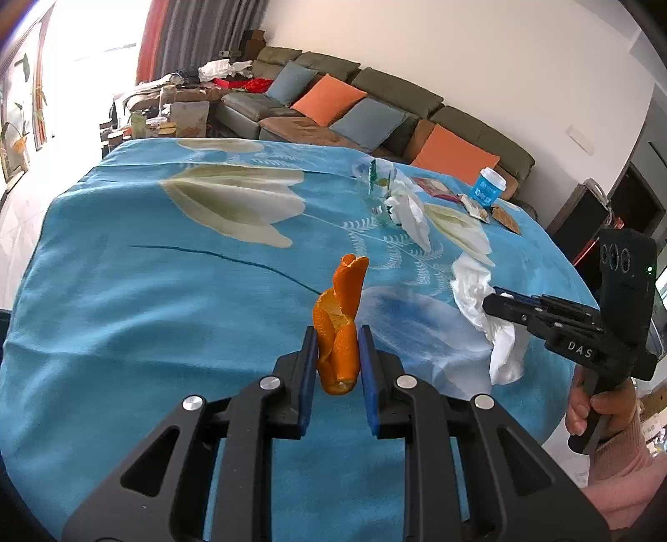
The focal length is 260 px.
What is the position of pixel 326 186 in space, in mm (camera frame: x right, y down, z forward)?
(-11, -86, 259)

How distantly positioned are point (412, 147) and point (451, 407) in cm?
146.4

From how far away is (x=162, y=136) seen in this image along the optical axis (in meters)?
0.608

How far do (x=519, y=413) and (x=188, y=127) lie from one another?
1.087m

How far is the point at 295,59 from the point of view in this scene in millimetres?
1663

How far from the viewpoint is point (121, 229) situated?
136mm

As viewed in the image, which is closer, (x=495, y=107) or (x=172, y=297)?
(x=172, y=297)

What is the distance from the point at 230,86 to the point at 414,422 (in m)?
2.415

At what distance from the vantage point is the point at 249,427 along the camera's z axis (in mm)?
56

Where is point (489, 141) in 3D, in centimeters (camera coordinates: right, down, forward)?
(80.7, -67.3, 106.0)

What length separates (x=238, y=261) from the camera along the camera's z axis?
0.521ft

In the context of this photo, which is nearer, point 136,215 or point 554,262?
point 136,215

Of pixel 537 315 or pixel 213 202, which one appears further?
pixel 213 202

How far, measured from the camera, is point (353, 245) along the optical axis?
207 millimetres

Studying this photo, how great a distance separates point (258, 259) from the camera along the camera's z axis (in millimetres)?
166

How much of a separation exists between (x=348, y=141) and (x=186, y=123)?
89.8 cm

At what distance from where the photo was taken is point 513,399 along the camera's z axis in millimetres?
151
